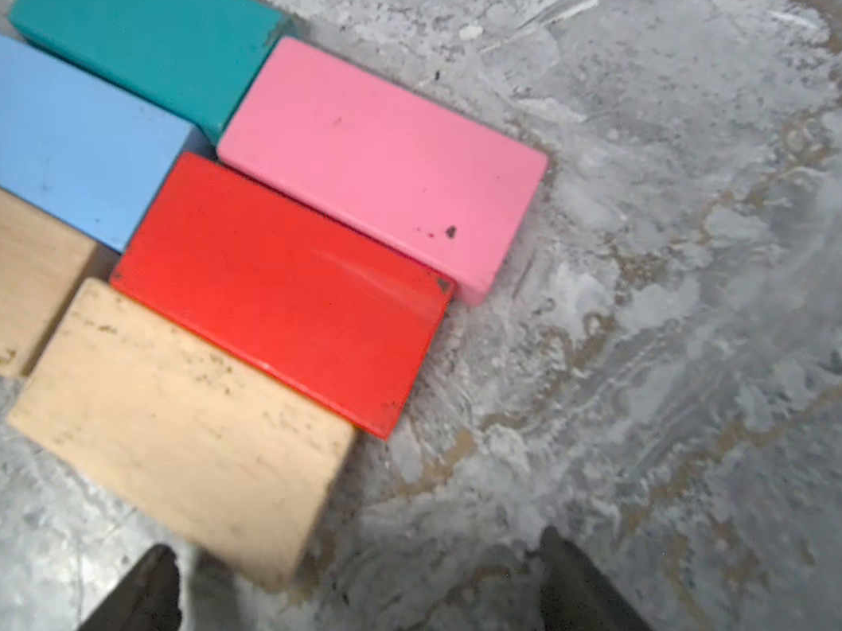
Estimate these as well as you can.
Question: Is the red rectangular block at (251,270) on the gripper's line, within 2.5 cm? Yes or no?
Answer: no

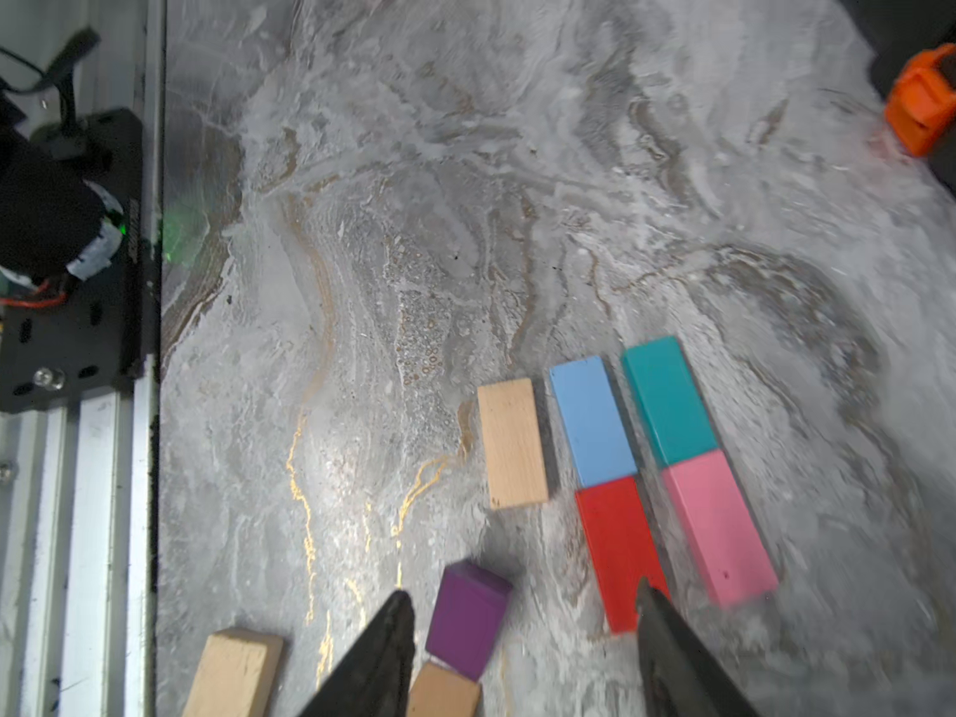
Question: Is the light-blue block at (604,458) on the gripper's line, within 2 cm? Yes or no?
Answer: no

